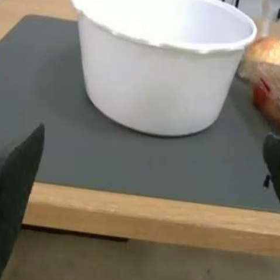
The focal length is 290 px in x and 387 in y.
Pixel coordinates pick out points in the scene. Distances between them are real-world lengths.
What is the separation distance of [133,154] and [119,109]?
1.76 inches

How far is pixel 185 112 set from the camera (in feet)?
1.056

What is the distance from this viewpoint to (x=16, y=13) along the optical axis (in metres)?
0.592

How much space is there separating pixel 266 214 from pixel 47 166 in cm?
21.5

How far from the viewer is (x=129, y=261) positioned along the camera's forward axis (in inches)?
45.49

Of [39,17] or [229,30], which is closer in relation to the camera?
[229,30]

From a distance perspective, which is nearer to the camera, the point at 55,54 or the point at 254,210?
the point at 254,210

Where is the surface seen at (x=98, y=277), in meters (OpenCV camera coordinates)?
(-0.159, 0.396, 1.086)

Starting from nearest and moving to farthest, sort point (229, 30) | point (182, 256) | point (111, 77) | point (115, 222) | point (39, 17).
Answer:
point (115, 222) < point (111, 77) < point (229, 30) < point (39, 17) < point (182, 256)

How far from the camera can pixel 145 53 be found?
28.3cm

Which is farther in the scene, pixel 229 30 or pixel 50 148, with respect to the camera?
pixel 229 30

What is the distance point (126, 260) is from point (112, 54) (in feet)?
3.154

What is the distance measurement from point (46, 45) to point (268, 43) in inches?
14.85

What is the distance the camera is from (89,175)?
279mm

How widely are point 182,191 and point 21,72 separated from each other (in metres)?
0.272

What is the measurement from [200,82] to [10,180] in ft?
0.798

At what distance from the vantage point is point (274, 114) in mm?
387

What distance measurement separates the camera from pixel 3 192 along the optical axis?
0.090 metres

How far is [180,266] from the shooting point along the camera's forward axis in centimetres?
117.5

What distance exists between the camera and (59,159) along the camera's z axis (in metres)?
0.290

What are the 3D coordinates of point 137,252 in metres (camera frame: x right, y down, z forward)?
(-0.011, 0.352, 1.188)

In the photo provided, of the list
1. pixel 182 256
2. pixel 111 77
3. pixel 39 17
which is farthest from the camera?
pixel 182 256

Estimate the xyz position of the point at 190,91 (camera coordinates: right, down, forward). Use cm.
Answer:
(5.4, -3.9, 30.8)
